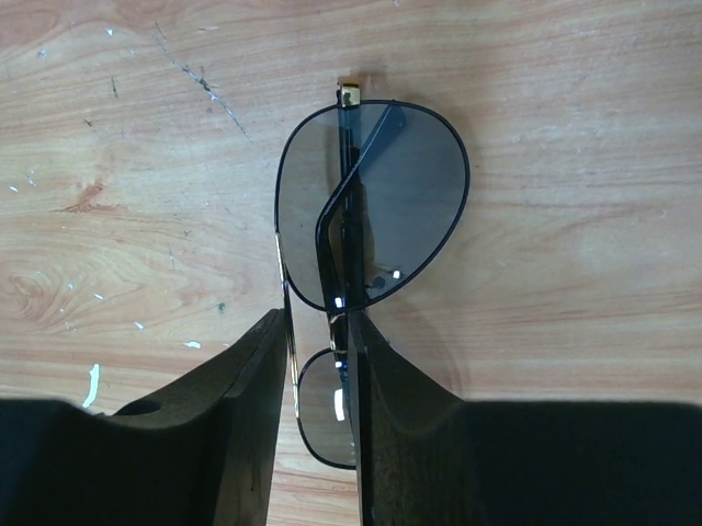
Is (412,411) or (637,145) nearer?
(412,411)

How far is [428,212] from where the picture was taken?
0.147 metres

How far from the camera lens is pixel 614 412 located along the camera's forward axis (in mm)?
34

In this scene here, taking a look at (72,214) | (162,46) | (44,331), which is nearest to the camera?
(162,46)

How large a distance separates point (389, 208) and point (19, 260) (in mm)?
167

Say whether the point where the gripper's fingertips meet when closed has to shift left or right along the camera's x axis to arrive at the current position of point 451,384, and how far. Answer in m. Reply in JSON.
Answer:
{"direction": "right", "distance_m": 0.047}

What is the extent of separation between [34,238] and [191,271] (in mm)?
74

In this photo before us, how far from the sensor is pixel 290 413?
0.199 m

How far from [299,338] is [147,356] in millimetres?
76

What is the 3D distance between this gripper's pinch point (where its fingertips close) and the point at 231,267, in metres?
0.046

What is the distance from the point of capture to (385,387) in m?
0.084

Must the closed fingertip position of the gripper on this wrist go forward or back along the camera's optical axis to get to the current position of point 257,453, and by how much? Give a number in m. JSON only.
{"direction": "back", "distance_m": 0.055}

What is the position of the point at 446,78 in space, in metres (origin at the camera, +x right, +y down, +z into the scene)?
(0.027, -0.051, 0.131)

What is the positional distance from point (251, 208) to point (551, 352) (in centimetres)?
11.2

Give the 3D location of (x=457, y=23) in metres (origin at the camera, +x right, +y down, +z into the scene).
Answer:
(0.028, -0.064, 0.125)

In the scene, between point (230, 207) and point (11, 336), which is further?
point (11, 336)

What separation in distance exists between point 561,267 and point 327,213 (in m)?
0.074

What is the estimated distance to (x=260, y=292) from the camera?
0.579 feet

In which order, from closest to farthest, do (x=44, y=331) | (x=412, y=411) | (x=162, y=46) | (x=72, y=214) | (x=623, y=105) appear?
(x=412, y=411) → (x=623, y=105) → (x=162, y=46) → (x=72, y=214) → (x=44, y=331)

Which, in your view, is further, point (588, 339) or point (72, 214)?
point (72, 214)

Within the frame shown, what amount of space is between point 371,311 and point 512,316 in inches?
1.87

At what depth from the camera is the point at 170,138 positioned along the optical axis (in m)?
0.159

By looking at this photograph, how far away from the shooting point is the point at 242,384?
0.086 metres

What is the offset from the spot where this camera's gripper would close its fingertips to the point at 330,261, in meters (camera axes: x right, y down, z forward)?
(0.004, -0.019, 0.006)

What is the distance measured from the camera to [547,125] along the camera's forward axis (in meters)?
0.131

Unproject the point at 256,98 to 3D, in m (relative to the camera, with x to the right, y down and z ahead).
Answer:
(-0.030, -0.052, 0.146)

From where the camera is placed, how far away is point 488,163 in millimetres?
138
